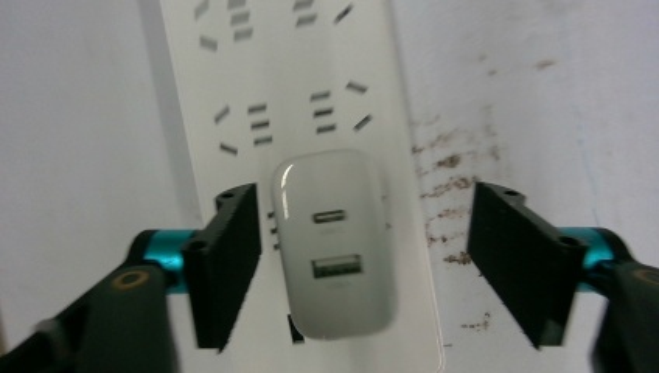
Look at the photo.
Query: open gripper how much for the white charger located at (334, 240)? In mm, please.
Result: 38
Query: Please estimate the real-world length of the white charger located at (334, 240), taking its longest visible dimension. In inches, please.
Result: 2.6
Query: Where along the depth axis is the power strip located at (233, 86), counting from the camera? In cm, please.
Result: 13.2
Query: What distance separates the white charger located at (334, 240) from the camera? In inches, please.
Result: 4.6
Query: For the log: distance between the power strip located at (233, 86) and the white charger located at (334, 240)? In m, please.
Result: 0.072
